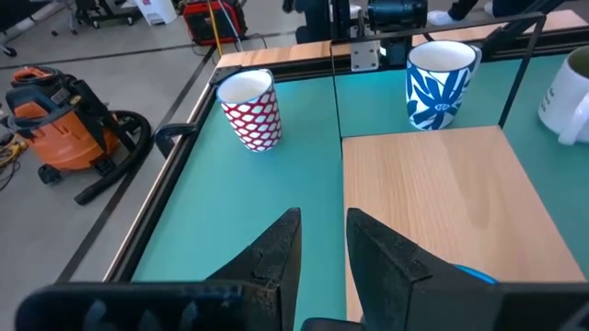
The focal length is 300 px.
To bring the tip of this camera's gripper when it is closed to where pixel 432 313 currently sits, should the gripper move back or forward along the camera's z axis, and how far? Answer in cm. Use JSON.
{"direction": "back", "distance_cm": 5.8}

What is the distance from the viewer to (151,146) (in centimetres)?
198.6

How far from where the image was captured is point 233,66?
66.0 centimetres

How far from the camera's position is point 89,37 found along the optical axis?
12.465ft

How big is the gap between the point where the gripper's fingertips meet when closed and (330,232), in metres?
0.260

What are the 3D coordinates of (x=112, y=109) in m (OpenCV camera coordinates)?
(-1.519, -0.483, 2.435)

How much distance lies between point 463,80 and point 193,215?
39.8 centimetres

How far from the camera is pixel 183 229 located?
1.326 ft

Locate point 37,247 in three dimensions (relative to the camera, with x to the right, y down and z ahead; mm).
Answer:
(-1386, 423, 1572)

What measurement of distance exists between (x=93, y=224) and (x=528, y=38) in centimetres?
194.0

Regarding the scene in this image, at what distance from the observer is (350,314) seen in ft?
0.851

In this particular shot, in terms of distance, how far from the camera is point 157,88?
2.536m

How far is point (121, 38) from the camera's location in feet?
11.637

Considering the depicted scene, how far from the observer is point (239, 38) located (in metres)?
2.870

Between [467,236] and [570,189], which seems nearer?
[467,236]

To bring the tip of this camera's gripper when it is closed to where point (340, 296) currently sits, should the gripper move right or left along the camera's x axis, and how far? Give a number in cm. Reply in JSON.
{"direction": "right", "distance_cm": 3.5}

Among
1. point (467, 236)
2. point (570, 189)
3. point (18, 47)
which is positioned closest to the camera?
point (467, 236)

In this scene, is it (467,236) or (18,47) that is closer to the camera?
(467,236)

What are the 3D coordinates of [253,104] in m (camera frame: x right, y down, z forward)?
(-0.060, -0.088, 0.409)

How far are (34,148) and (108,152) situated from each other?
1.205ft

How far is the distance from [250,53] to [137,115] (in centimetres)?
176.8

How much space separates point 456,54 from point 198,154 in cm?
41.5

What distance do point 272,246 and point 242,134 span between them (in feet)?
1.291

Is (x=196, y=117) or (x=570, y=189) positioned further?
(x=196, y=117)

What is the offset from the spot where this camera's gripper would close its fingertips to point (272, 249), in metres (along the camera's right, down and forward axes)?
(-0.016, 0.001, -0.038)

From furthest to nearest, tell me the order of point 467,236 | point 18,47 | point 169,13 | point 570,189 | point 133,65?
point 18,47
point 169,13
point 133,65
point 570,189
point 467,236

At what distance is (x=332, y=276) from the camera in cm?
32.5
